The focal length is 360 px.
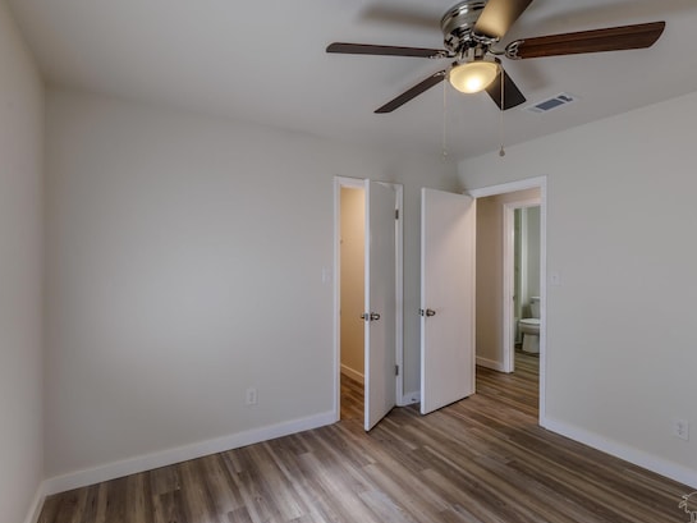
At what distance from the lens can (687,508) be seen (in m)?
2.09

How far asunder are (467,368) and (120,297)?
314 centimetres

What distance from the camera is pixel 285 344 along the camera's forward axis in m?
2.88

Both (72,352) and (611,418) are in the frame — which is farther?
(611,418)

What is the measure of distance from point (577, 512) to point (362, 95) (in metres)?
2.73

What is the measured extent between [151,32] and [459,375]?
3.56 m

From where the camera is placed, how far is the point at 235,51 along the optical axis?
178 cm

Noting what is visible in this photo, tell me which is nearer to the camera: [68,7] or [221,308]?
[68,7]

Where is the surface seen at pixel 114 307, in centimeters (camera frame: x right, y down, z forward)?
(-150, 29, 226)

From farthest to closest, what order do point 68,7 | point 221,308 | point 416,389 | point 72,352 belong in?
point 416,389 → point 221,308 → point 72,352 → point 68,7

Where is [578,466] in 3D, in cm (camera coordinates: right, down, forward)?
(158, 141, 249)

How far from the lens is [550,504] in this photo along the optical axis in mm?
2093

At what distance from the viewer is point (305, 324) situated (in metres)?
2.96

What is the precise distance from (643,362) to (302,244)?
260 centimetres

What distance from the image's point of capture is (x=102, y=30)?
5.30ft

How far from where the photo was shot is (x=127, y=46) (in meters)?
1.74

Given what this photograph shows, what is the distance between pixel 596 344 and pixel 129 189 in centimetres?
352

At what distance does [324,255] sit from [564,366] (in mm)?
2166

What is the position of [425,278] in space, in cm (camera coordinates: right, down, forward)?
(69, 15, 325)

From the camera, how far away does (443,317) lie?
3402mm

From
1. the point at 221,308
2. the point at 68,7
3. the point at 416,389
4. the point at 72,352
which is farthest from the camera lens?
the point at 416,389

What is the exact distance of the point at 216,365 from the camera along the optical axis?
2.59 meters

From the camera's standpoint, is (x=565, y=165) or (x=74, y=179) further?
(x=565, y=165)
